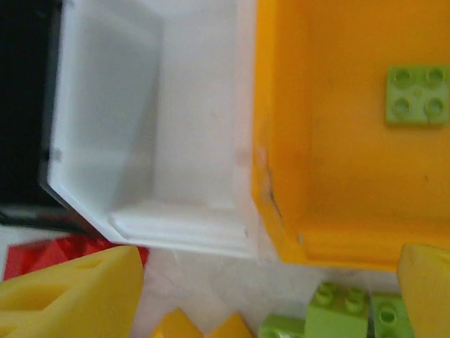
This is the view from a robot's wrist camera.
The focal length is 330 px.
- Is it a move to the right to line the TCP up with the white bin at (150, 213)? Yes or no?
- No
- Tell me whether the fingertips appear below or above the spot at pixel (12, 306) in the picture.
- Above
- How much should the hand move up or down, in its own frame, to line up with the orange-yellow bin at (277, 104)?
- Up by 2.2 cm
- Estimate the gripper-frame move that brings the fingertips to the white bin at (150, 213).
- Left by 7.2 cm, down by 6.0 cm, forward by 9.5 cm
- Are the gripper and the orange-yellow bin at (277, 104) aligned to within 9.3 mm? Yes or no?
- No
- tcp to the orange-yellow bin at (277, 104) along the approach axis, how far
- 6.9 cm
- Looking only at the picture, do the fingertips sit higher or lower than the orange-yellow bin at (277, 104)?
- Lower
